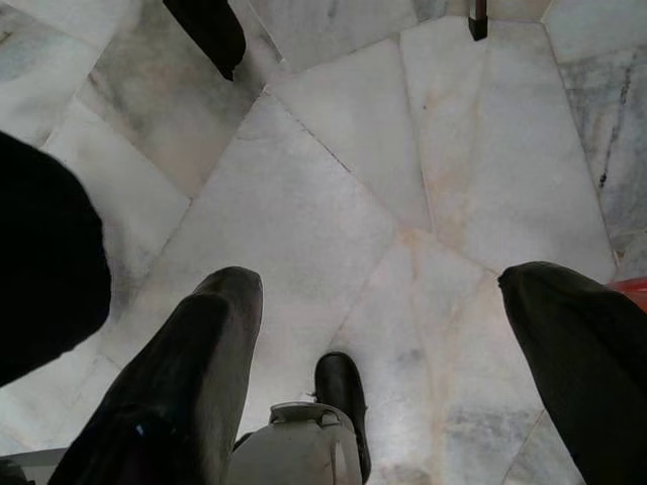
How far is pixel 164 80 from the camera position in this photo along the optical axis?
0.667 m

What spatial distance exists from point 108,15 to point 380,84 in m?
0.469

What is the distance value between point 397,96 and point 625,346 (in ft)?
2.028

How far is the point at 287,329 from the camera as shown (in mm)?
638

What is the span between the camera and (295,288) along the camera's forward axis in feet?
2.093

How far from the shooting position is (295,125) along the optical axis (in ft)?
2.112

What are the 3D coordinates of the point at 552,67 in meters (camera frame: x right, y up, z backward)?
(0.347, 0.255, -0.610)

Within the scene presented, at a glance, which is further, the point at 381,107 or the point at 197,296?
the point at 381,107

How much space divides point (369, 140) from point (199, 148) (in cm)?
27.3

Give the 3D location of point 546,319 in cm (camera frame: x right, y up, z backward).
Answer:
(4.4, -1.7, -8.0)

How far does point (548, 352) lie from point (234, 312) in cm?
6.2

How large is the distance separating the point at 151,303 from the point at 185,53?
0.414 meters

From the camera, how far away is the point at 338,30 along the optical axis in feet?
2.106

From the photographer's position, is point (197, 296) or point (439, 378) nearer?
point (197, 296)

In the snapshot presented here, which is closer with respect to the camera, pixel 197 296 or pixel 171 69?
pixel 197 296

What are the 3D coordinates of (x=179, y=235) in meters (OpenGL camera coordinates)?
(-0.233, 0.001, -0.662)

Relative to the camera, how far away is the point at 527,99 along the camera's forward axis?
0.613m

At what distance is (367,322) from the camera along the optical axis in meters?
0.622

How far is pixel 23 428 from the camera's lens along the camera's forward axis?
26.65 inches

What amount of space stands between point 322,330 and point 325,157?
0.888ft

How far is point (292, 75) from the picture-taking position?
646mm
